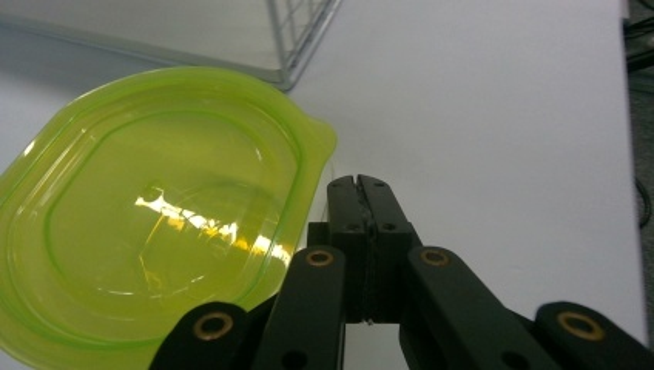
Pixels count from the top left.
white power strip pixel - No white power strip visible
lens-to-point (633, 248) distance - 15.1 centimetres
real distance point (383, 170) to point (597, 125) - 12.2 centimetres
green bowl position in the image - (155, 215)
